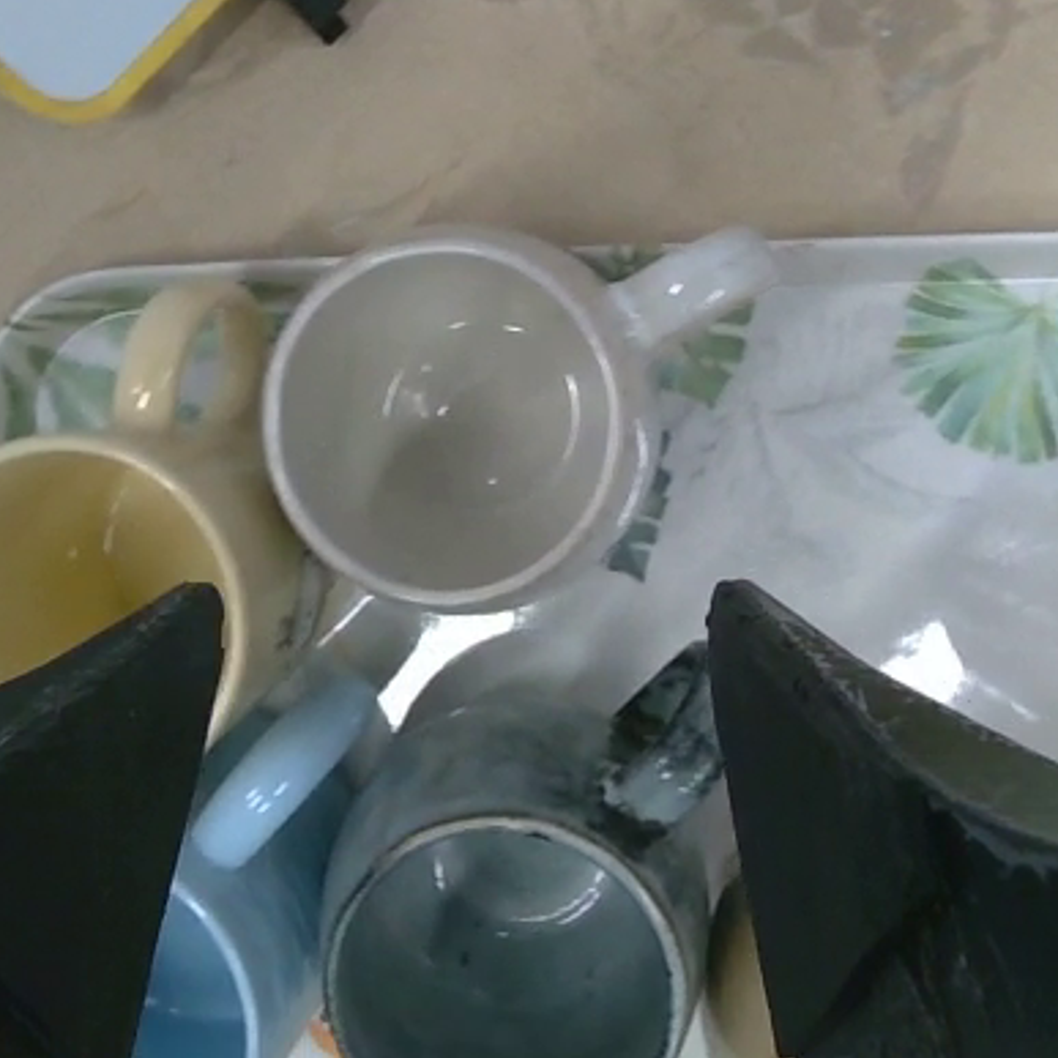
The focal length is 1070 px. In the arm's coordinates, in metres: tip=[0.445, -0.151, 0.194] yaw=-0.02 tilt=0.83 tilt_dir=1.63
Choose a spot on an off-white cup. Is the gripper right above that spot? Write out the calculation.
Off-white cup: at (463, 438)
Going straight down, the gripper lands at: (514, 540)
Offset right in the picture ~ -0.021 m
Offset up in the picture ~ 0.022 m
Picture right, in the arm's axes = (cos(yaw), sin(yaw)) = (cos(-0.02), sin(-0.02)) = (1.000, -0.020)
Picture up, in the arm's axes = (-sin(yaw), cos(yaw)) = (0.020, 1.000)
Move = offset right * picture right + offset up * picture up = -0.021 * (1.000, -0.020) + 0.022 * (0.020, 1.000) = (-0.021, 0.022) m
Goal = tip + move = (0.445, -0.151) + (-0.021, 0.022) = (0.424, -0.129) m
Distance to move = sqrt((-0.021)**2 + 0.022**2) = 0.030 m
Lined up (within 0.02 m)? 0.030 >= 0.02, so no
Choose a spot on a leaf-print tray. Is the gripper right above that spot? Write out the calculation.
Leaf-print tray: at (955, 444)
Going straight down, the gripper lands at: (514, 540)
Offset right in the picture ~ 0.121 m
Offset up in the picture ~ 0.020 m
Picture right, in the arm's axes = (cos(yaw), sin(yaw)) = (cos(-0.02), sin(-0.02)) = (1.000, -0.020)
Picture up, in the arm's axes = (-sin(yaw), cos(yaw)) = (0.020, 1.000)
Move = offset right * picture right + offset up * picture up = 0.121 * (1.000, -0.020) + 0.020 * (0.020, 1.000) = (0.121, 0.018) m
Goal = tip + move = (0.445, -0.151) + (0.121, 0.018) = (0.566, -0.133) m
Distance to move = sqrt(0.121**2 + 0.018**2) = 0.122 m
Lined up (within 0.02 m)? 0.122 >= 0.02, so no
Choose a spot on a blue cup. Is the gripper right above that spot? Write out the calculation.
Blue cup: at (231, 999)
Going straight down, the gripper lands at: (514, 540)
Offset right in the picture ~ -0.070 m
Offset up in the picture ~ -0.112 m
Picture right, in the arm's axes = (cos(yaw), sin(yaw)) = (cos(-0.02), sin(-0.02)) = (1.000, -0.020)
Picture up, in the arm's axes = (-sin(yaw), cos(yaw)) = (0.020, 1.000)
Move = offset right * picture right + offset up * picture up = -0.070 * (1.000, -0.020) + (-0.112) * (0.020, 1.000) = (-0.072, -0.111) m
Goal = tip + move = (0.445, -0.151) + (-0.072, -0.111) = (0.373, -0.262) m
Distance to move = sqrt((-0.072)**2 + (-0.111)**2) = 0.132 m
Lined up (within 0.02 m)? 0.132 >= 0.02, so no
